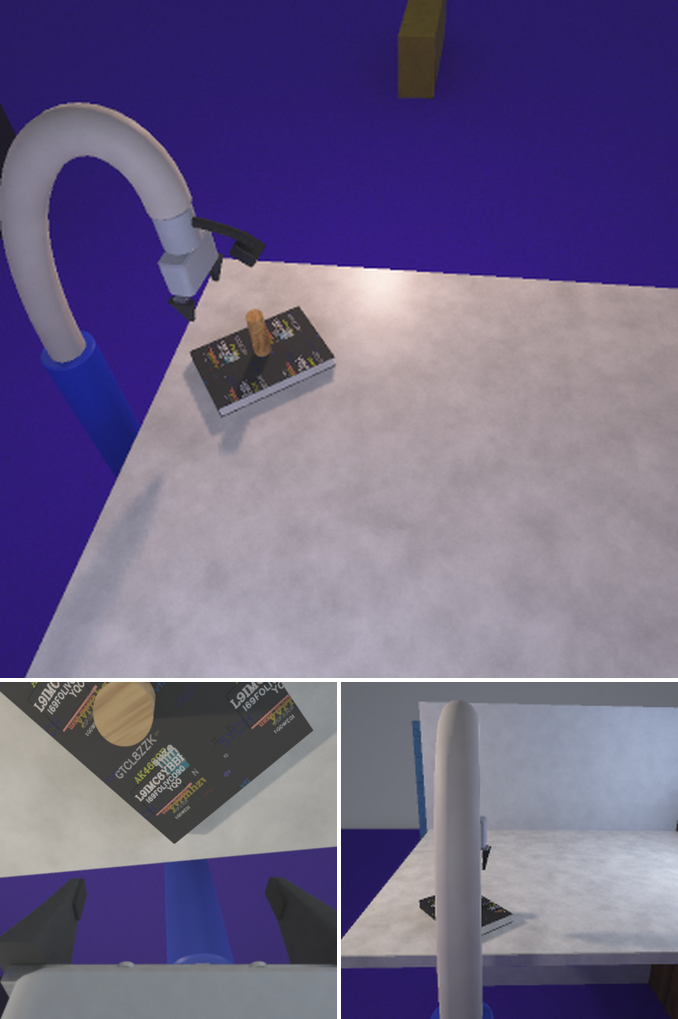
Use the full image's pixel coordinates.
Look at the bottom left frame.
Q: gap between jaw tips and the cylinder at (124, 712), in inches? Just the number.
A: 3.1
